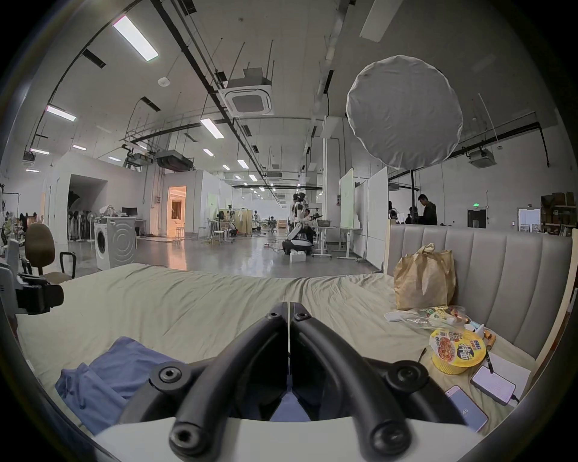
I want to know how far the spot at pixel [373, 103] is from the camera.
Close to 82.5 centimetres.
